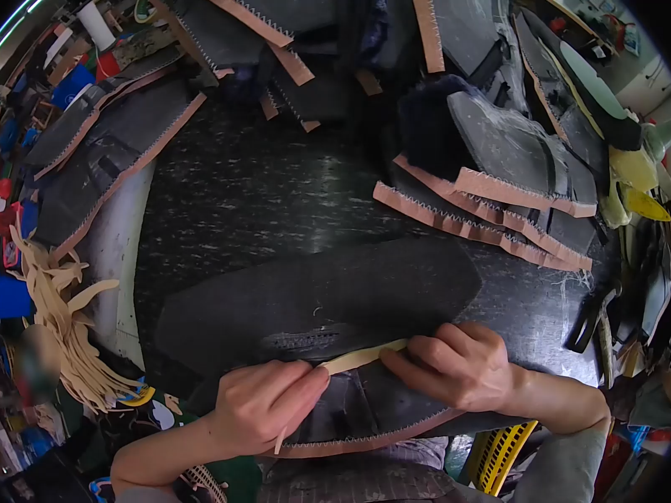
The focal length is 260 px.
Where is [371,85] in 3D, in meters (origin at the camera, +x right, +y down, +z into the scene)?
(0.037, -0.160, 0.211)

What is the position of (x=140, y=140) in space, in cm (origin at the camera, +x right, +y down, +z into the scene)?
(-24.5, -14.6, 23.7)

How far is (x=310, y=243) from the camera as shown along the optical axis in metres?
0.24

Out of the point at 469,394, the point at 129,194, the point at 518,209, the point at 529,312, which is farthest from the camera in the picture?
the point at 129,194

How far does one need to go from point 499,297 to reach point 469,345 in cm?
10.0

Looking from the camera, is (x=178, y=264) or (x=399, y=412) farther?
(x=178, y=264)

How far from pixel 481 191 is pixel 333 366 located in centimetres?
19.0

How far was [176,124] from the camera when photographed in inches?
10.06

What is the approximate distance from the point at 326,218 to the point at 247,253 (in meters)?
0.08

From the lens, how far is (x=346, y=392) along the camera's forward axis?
0.739 ft

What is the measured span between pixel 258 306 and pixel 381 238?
0.430 ft

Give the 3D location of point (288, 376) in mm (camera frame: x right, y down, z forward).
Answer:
(-35, 94, 176)

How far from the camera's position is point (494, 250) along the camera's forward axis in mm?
242

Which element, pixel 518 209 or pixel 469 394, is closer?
pixel 469 394

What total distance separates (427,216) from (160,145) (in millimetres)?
327

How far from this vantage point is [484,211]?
211 mm

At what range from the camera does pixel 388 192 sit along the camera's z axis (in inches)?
9.10

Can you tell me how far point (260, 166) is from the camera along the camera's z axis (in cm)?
25.3

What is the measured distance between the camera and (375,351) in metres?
0.22

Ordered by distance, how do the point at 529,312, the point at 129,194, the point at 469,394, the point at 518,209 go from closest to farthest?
1. the point at 469,394
2. the point at 518,209
3. the point at 529,312
4. the point at 129,194

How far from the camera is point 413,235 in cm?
24.5

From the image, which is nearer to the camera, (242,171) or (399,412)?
(399,412)

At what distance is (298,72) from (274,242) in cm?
16.1
